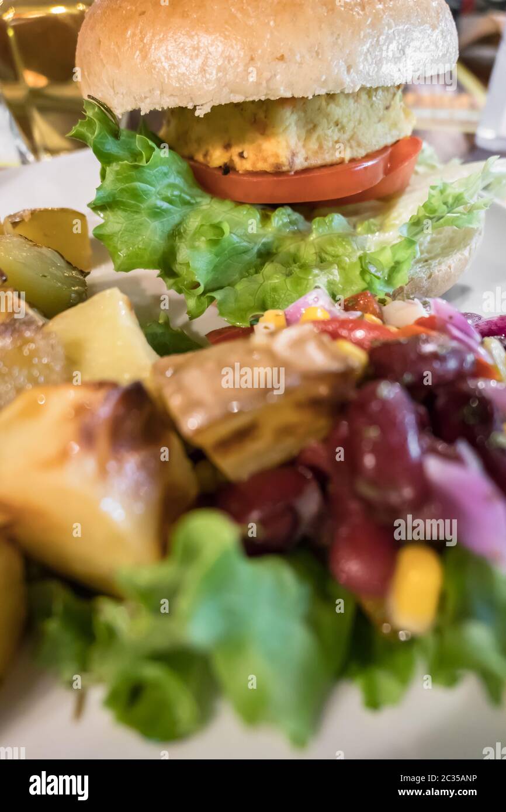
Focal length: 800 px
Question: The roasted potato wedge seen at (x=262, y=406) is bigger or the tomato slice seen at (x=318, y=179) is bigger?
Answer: the tomato slice

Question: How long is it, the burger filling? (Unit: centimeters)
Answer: ~8.2 centimetres

